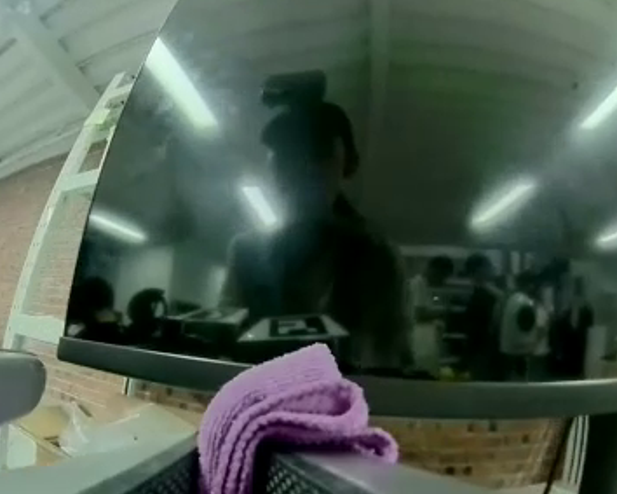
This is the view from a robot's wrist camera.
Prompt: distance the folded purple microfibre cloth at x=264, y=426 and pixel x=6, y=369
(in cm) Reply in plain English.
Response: A string stretched from the folded purple microfibre cloth at x=264, y=426 to pixel x=6, y=369 would measure 12.1 cm.

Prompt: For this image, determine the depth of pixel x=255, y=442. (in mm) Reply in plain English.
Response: Pixel x=255, y=442 is at a depth of 69 mm.

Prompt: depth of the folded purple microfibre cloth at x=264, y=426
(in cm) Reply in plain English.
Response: The depth of the folded purple microfibre cloth at x=264, y=426 is 7.2 cm.

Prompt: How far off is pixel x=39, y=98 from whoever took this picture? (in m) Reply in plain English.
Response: In this image, the depth of pixel x=39, y=98 is roughly 1.487 m.

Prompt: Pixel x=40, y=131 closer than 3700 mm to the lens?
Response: Yep.

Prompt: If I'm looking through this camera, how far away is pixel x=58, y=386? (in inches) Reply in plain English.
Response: The camera is separated from pixel x=58, y=386 by 33.7 in.

